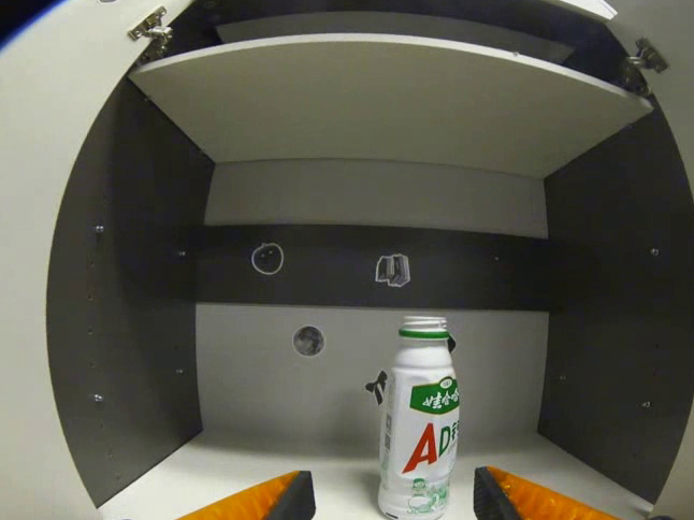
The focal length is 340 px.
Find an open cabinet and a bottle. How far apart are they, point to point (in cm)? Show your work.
Open cabinet: pixel (138, 276), depth: about 27.0 cm
Bottle: pixel (417, 425), depth: about 24.5 cm
Gap in the image plane: about 30.3 cm
Depth gap = 27.0 - 24.5 = 2.5 cm
Straight-line distance = sqrt(gap in the image plane^2 + depth gap^2) = sqrt(30.3^2 + 2.5^2) = 30.4 cm
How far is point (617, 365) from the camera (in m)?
0.311
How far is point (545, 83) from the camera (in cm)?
22.8
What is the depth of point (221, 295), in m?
0.415
